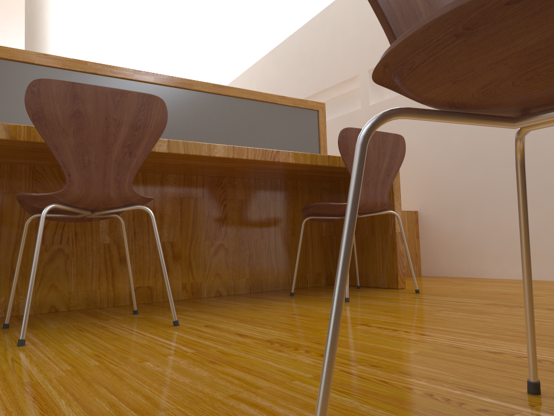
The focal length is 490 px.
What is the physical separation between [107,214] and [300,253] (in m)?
1.17

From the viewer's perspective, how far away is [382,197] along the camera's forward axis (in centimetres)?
208

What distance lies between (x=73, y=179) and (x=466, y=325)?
112 centimetres

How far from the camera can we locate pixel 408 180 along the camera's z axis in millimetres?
3226

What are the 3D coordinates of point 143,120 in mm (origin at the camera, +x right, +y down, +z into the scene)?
(-392, -258, 1435)

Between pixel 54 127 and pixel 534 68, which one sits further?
pixel 54 127

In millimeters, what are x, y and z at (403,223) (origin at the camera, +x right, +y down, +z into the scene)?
(797, 99, 3073)

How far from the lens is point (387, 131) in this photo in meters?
3.39

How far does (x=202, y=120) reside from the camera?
2.34m

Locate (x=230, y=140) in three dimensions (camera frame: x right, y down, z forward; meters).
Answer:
(-0.23, -0.33, 2.42)

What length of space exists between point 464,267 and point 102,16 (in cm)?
541

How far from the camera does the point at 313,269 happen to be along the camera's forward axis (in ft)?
8.48

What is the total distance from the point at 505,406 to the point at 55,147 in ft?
3.90

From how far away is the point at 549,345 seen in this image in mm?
1013

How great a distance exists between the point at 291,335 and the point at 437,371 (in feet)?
1.47

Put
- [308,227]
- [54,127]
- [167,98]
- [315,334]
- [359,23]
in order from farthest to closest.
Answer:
[359,23] > [308,227] > [167,98] > [54,127] > [315,334]

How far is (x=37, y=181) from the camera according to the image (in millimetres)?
1865

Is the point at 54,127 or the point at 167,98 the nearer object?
the point at 54,127

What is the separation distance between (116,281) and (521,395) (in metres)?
1.65

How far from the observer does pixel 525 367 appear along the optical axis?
0.84m

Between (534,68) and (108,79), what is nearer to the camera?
(534,68)

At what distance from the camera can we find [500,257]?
269 cm

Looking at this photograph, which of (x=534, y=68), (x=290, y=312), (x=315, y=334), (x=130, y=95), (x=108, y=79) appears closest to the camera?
(x=534, y=68)
